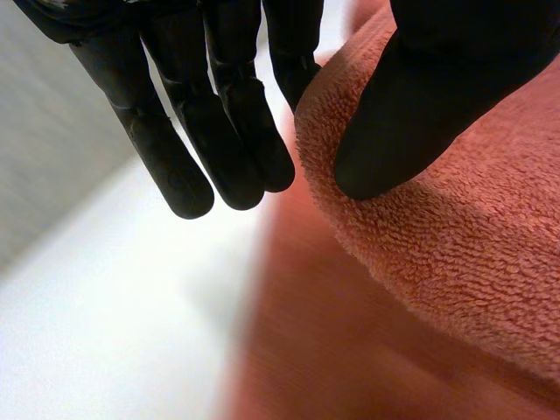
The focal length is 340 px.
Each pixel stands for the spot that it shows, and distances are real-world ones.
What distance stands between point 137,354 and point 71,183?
0.439 m

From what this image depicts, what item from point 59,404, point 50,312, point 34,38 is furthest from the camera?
point 34,38

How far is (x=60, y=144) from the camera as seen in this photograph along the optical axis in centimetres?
56.1

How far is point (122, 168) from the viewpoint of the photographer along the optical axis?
0.625 meters

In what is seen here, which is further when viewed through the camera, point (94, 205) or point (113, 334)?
point (94, 205)

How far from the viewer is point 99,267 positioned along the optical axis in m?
0.384

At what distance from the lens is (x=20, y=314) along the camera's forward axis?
399 mm

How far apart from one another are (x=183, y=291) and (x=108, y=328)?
0.260 ft

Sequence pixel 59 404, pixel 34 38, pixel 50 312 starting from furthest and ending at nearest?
pixel 34 38 → pixel 50 312 → pixel 59 404

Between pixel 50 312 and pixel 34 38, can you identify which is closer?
pixel 50 312

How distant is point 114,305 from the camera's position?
0.317m

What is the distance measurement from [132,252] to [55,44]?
39.4 centimetres

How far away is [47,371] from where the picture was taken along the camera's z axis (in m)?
0.295

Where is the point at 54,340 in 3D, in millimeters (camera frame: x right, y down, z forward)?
(-216, 122, 325)

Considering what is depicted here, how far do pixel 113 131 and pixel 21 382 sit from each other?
1.408 ft

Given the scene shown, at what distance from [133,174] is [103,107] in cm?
13.8

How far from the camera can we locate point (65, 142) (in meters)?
0.564

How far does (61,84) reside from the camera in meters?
0.545

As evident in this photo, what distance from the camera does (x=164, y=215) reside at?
0.394m

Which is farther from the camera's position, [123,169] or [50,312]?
[123,169]

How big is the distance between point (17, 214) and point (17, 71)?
0.219 metres

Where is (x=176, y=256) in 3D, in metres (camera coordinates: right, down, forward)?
(-0.099, 0.042, 0.325)

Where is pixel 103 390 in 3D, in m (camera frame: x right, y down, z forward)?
(-0.130, 0.130, 0.249)
